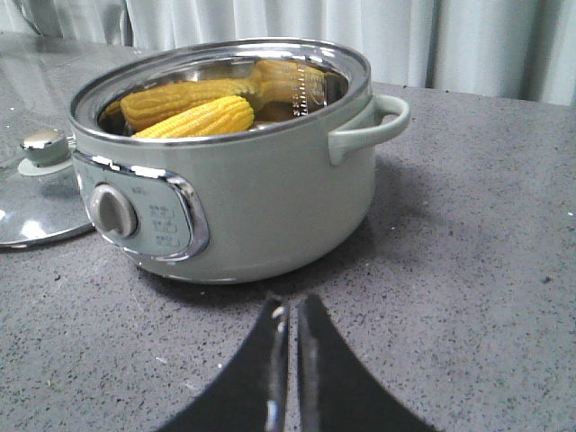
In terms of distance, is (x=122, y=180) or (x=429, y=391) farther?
(x=122, y=180)

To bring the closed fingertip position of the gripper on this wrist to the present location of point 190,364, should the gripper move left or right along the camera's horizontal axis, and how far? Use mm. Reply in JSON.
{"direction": "left", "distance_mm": 67}

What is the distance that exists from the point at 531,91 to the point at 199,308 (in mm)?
521

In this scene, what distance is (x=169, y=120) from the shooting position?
1.300ft

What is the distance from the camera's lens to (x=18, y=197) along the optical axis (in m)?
0.49

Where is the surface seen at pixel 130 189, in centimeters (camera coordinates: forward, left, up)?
(28.3, 10.3, 1.1)

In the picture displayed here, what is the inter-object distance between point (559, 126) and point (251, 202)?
42.6 centimetres

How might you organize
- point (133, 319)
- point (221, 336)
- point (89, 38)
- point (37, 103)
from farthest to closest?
point (89, 38) → point (37, 103) → point (133, 319) → point (221, 336)

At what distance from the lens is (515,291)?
318mm

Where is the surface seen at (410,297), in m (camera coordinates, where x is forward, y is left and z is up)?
(0.321, -0.087, -0.066)

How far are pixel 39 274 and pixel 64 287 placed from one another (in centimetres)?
3.5

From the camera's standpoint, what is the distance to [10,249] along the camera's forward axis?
16.30 inches

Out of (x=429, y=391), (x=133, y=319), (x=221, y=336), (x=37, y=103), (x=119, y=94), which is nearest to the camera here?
(x=429, y=391)

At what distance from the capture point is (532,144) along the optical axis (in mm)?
494

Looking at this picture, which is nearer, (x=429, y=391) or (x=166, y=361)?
(x=429, y=391)

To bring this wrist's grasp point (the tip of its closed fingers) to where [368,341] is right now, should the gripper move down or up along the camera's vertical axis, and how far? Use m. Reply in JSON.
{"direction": "down", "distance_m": 0.057}

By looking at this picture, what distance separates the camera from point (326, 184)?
30.3 cm

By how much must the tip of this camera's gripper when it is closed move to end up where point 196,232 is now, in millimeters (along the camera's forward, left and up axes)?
(170, 62, 15)

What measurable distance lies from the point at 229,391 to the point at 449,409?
8.67 inches

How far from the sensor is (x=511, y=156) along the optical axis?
477mm

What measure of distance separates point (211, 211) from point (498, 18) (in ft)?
1.53

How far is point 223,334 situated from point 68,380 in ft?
0.33

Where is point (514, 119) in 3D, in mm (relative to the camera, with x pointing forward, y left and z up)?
(549, -275, 108)

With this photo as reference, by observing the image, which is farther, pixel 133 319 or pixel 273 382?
pixel 133 319

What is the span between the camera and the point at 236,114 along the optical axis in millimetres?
432

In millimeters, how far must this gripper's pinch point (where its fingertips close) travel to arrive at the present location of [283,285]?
227

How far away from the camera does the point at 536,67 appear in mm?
573
